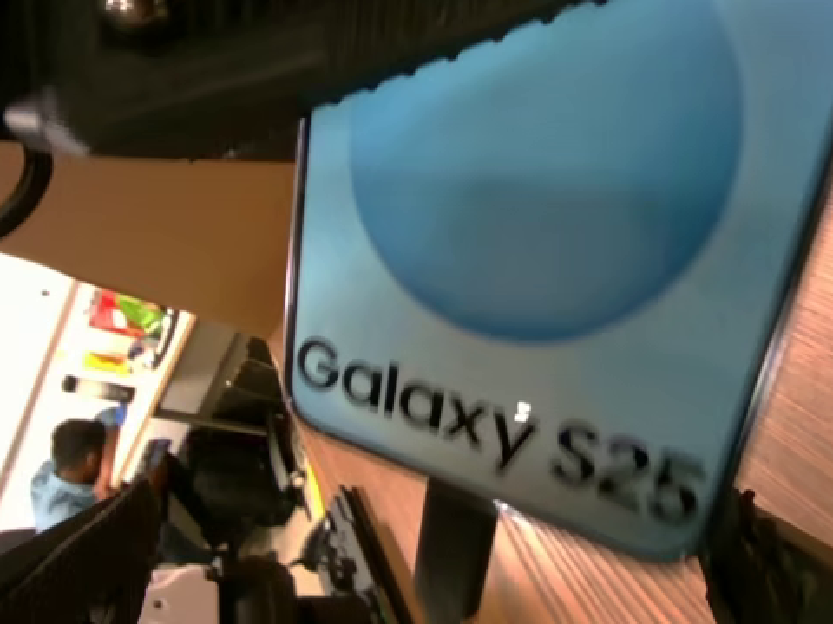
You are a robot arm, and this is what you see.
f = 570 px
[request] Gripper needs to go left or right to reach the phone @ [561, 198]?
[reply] From what I can see, right.
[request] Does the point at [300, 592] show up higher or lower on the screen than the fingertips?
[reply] The point at [300, 592] is lower in the shot.
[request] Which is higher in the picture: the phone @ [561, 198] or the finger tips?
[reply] The phone @ [561, 198] is higher in the picture.
